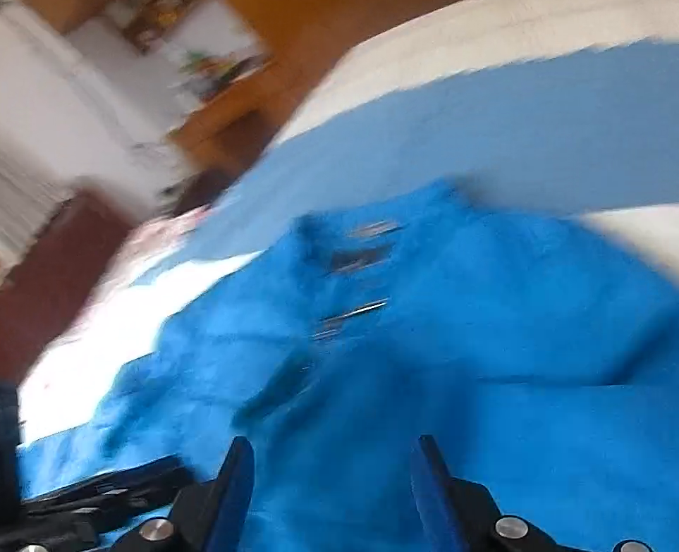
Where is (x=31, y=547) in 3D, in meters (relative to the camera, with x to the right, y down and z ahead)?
(-0.060, 0.049, 0.055)

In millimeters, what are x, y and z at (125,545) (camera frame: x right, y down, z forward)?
(-39, 48, 61)

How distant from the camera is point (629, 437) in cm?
14.0

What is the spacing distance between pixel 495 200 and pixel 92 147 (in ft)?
9.430

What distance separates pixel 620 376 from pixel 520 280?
0.088m

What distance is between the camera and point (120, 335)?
0.644 meters

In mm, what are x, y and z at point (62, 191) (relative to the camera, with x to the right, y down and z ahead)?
(-1702, -581, 2273)

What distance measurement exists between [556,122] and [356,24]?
1826 millimetres

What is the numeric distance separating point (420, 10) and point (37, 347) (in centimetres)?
258.7

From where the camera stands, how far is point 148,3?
2.362 m

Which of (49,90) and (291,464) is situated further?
(49,90)

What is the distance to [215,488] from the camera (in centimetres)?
8.5

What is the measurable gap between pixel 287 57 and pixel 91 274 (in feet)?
5.414

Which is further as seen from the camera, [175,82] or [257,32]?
[175,82]

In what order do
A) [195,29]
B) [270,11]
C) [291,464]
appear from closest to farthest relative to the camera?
[291,464]
[270,11]
[195,29]

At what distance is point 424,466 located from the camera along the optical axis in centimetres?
9.8

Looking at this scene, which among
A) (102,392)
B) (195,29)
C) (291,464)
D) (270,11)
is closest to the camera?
(291,464)

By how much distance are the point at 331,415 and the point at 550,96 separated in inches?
14.51

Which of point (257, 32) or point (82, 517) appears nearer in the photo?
point (82, 517)

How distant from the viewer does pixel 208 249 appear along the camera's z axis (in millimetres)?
606

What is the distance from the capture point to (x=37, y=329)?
6.549ft

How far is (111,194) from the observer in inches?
99.91

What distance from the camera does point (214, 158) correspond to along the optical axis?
293.3 centimetres
